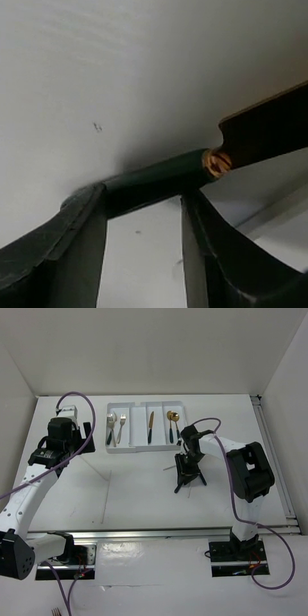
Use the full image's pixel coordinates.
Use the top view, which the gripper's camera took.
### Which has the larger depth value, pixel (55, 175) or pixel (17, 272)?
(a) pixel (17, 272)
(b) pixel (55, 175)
b

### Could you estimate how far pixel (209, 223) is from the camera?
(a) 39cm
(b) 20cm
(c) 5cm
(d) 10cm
d

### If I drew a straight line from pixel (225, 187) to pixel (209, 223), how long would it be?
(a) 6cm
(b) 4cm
b

